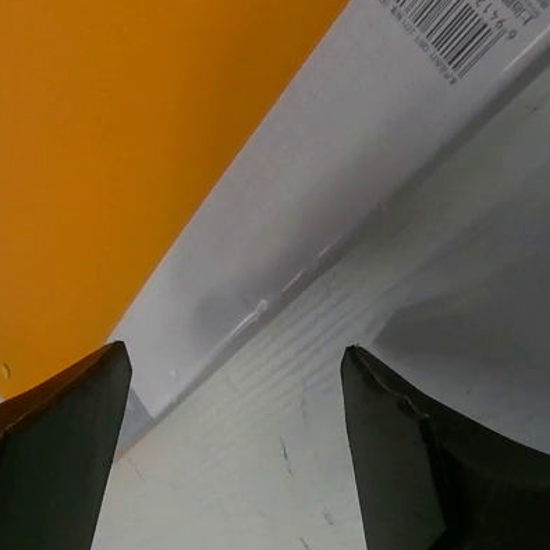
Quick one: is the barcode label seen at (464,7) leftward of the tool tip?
No.
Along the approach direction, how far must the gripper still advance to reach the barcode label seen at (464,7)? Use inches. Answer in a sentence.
Looking down the gripper's axis, the fingertips are behind the barcode label seen at (464,7) by 0.9 inches.
